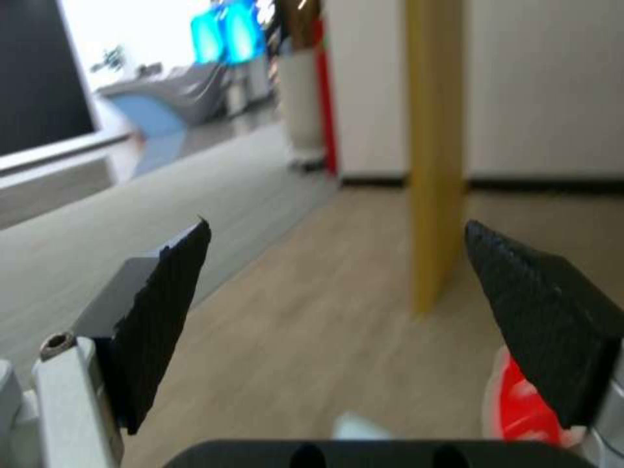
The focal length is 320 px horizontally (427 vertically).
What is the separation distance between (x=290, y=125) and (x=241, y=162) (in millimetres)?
477

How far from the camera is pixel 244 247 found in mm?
1039

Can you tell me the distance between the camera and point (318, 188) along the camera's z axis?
1.370 m

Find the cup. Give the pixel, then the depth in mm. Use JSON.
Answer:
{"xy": [520, 403], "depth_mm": 403}

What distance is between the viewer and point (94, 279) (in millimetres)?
1048

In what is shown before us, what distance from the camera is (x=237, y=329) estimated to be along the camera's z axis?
0.713 meters

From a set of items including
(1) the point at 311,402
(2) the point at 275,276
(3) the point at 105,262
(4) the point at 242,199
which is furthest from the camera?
(4) the point at 242,199

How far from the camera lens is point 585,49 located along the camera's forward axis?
0.840 m

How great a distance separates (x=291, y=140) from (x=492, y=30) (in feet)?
3.413

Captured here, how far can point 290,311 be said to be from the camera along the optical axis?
73.2 cm

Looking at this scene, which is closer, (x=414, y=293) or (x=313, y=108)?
(x=414, y=293)

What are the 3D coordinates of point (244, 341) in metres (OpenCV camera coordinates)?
(-0.149, 0.178, 0.678)

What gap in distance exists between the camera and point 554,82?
895 mm

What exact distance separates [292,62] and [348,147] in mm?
506

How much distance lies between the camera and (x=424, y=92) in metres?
0.543

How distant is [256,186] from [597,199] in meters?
1.276

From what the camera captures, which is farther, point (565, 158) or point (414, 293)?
point (565, 158)

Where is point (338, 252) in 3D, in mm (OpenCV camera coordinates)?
(70, 47, 908)
